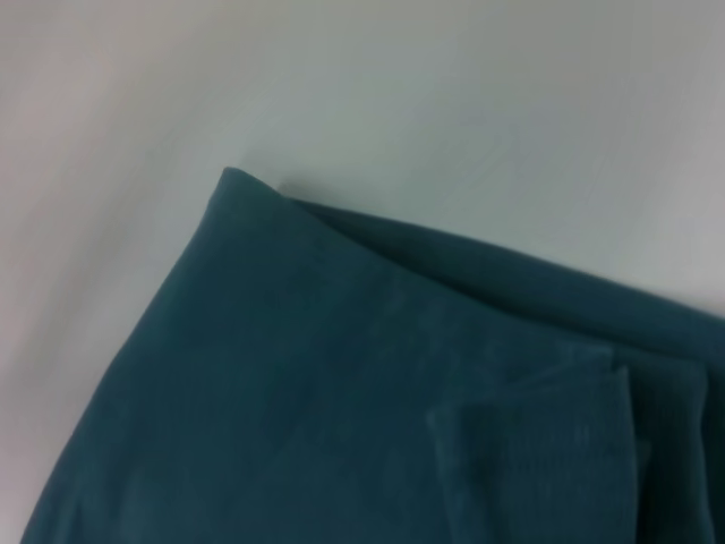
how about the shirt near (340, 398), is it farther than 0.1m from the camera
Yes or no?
yes
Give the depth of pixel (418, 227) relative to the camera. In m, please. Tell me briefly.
About 0.294m.
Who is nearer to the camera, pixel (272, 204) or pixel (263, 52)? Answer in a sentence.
Pixel (272, 204) is nearer the lens.
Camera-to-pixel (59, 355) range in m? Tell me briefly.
About 0.369m from the camera.
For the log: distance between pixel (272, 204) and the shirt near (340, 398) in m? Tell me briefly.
Roughly 0.098m.
